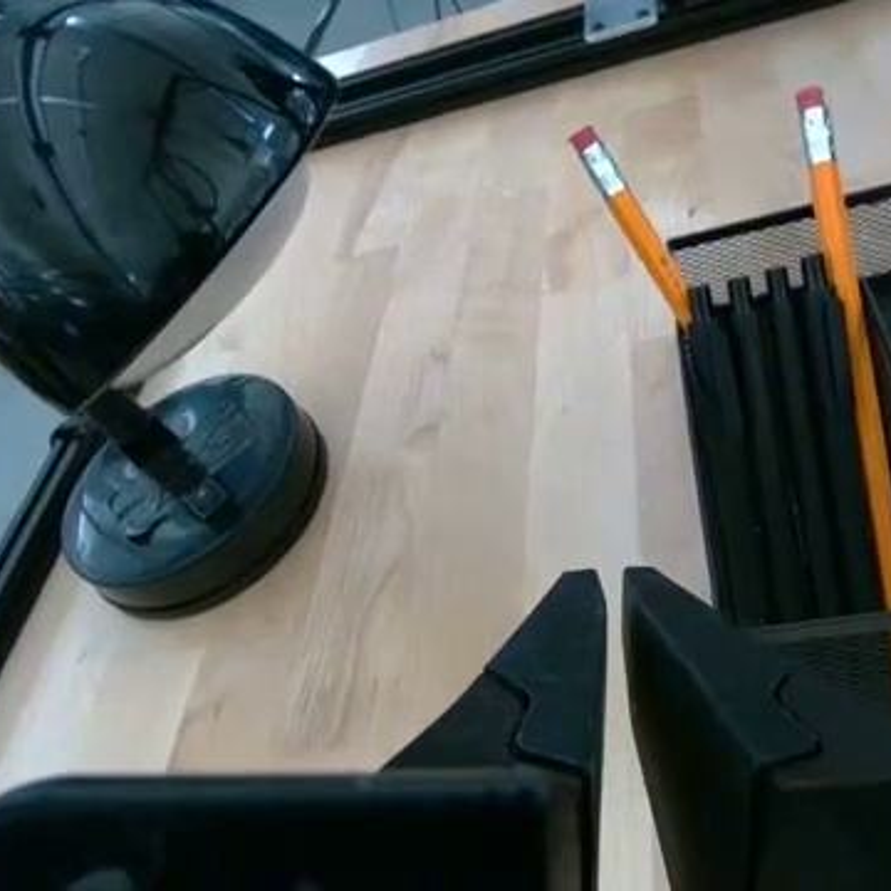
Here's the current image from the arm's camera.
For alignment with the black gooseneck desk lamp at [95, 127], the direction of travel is left.
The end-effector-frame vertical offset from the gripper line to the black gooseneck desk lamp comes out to 0.064 meters up.
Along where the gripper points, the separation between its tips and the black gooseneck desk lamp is 0.119 meters.
